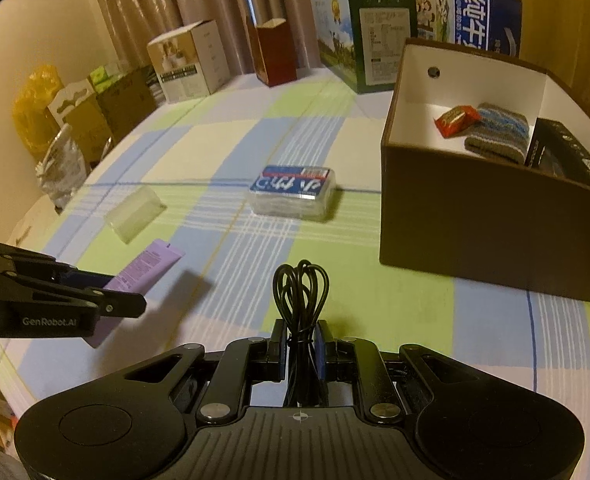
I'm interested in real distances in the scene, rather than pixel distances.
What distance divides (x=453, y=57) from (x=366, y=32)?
0.483ft

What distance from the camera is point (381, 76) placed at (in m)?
0.446

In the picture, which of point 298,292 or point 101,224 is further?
point 101,224

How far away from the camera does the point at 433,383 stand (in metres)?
0.063

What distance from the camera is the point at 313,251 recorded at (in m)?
0.260

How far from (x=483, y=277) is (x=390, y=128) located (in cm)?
14.0

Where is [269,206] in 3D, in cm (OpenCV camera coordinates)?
(-2.6, -3.5, 29.4)

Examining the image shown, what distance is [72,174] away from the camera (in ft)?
3.088

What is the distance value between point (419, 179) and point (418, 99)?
34.1cm

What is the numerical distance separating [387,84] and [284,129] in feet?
0.722

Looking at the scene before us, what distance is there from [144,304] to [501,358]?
26.7 centimetres

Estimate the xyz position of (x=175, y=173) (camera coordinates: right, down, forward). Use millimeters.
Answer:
(-177, -101, 401)

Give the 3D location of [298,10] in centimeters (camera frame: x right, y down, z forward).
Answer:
(1.1, -110.4, 107.3)

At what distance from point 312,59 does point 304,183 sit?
1317 mm

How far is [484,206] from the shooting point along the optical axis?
0.497ft

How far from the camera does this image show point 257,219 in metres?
0.302

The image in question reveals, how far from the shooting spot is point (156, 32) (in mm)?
1251

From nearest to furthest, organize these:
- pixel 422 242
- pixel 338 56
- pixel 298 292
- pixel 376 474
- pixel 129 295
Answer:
pixel 376 474 → pixel 298 292 → pixel 129 295 → pixel 422 242 → pixel 338 56

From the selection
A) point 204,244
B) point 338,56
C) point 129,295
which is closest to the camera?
point 129,295

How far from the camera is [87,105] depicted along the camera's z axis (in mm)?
891

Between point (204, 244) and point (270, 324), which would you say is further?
point (204, 244)

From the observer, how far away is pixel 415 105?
40.7 cm

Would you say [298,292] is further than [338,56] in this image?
No
